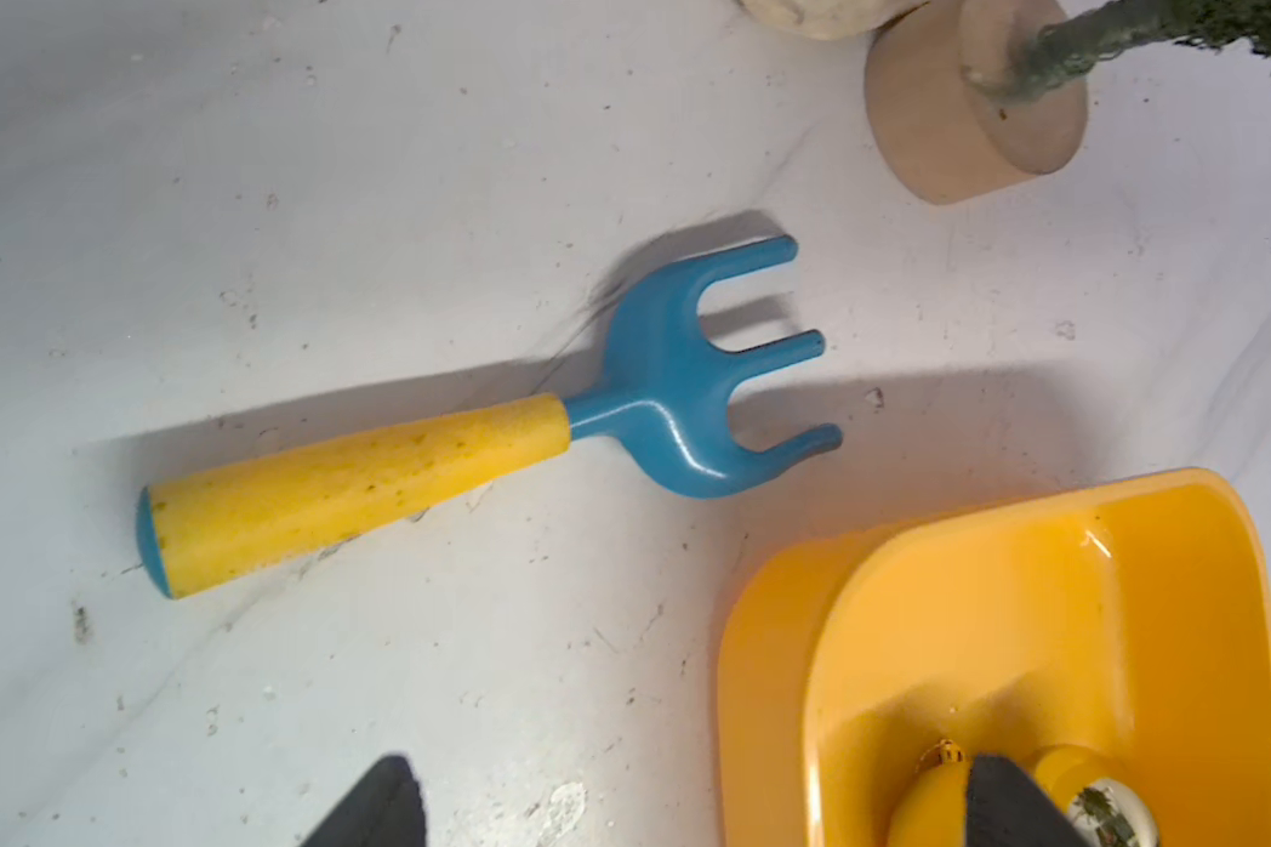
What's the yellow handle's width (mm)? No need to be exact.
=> 22
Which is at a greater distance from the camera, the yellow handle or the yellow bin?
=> yellow bin
